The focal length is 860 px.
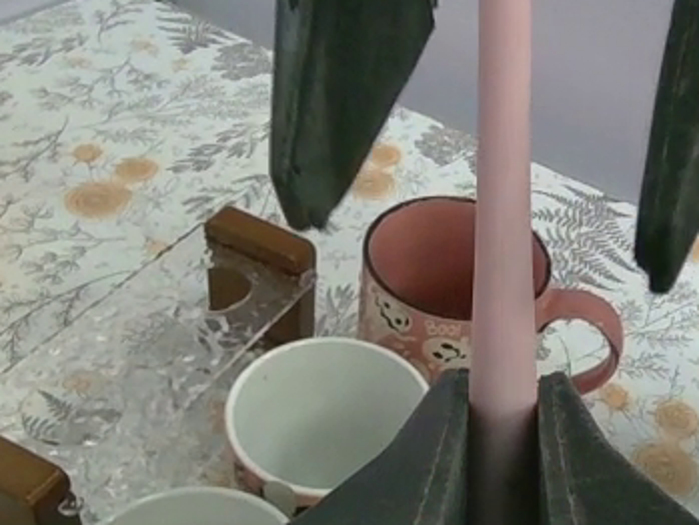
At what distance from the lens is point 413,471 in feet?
0.321

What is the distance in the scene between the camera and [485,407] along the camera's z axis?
0.121 meters

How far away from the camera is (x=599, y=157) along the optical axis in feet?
2.424

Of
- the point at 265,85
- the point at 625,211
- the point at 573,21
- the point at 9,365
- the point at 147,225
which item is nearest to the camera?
the point at 9,365

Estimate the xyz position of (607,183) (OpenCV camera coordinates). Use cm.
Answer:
(23.0, -7.1, 74.1)

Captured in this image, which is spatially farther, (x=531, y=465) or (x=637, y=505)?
(x=531, y=465)

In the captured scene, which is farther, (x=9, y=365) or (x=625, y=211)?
(x=625, y=211)

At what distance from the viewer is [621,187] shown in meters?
0.733

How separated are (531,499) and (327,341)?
0.260 meters

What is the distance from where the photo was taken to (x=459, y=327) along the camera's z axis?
371 millimetres

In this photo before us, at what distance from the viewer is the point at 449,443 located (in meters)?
0.107

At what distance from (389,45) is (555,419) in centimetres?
5.9

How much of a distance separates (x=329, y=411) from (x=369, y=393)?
0.020 metres

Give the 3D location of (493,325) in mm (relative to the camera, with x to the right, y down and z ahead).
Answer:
(20, 9, 118)

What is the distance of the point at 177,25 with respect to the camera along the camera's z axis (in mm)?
826

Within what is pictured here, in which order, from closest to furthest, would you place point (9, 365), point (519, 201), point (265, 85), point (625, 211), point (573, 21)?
point (519, 201)
point (9, 365)
point (625, 211)
point (573, 21)
point (265, 85)

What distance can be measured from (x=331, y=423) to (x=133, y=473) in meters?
0.120

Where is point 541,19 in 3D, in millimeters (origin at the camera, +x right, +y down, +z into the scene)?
(161, -204, 706)

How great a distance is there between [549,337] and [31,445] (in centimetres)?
29.6

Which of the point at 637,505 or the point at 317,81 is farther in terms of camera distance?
the point at 317,81

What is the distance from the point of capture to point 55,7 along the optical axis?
2.842 ft

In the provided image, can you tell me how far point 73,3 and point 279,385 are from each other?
1.923ft

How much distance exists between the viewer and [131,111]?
71.0 centimetres
